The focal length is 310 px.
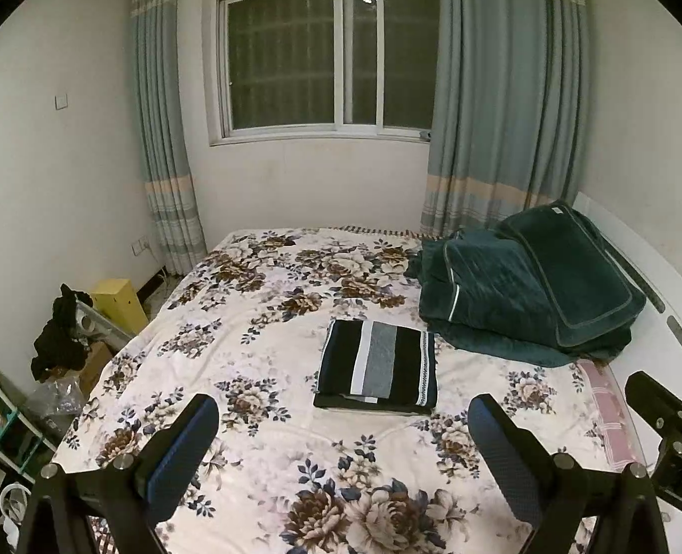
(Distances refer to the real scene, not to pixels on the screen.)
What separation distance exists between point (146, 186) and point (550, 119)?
2.528m

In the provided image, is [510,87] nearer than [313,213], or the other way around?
[510,87]

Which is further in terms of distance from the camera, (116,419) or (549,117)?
(549,117)

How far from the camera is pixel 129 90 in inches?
55.71

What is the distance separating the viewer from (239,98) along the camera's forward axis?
1.725 meters

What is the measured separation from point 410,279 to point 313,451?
2.618ft

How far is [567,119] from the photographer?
112.8cm

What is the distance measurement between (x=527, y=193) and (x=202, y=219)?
211.6 cm

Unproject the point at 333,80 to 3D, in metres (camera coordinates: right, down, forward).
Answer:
(-0.039, -1.198, 1.576)

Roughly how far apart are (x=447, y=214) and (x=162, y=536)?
179.8 centimetres

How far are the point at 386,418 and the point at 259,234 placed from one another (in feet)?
3.972

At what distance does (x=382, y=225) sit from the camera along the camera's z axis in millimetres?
1812

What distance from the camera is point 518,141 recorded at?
1311 millimetres

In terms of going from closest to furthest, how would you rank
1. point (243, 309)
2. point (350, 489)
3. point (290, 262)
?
point (350, 489), point (243, 309), point (290, 262)

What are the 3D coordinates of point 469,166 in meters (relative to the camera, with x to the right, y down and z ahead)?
(0.687, -0.615, 1.478)

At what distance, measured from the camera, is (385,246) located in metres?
1.453

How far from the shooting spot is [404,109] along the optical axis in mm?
1567

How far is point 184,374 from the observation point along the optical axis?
2.597ft

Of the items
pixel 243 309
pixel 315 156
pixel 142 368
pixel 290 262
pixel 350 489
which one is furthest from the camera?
pixel 315 156

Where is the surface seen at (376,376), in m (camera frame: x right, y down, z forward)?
(0.089, 0.250, 0.735)

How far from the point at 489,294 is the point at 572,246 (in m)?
0.462

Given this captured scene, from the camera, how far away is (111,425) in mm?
609

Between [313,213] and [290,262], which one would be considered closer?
[290,262]
